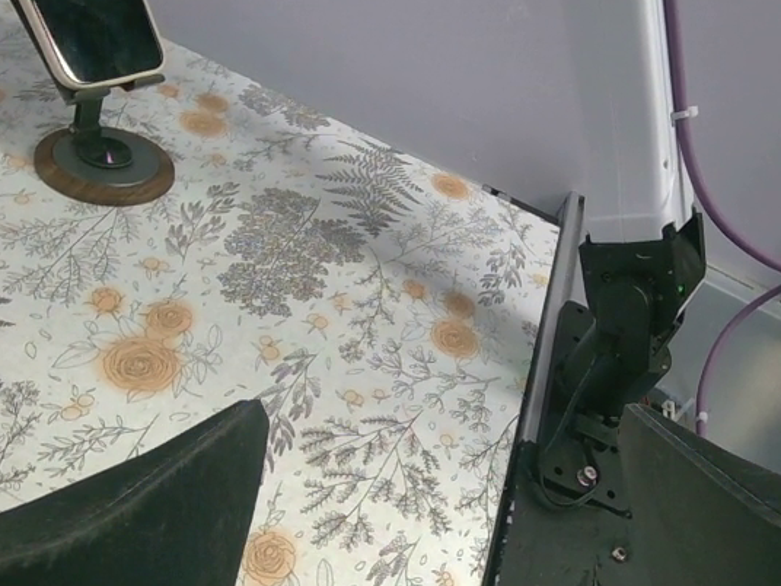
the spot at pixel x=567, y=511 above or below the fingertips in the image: Below.
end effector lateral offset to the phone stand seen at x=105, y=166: Left 10.0 in.
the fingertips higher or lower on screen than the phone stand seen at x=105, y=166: Lower.
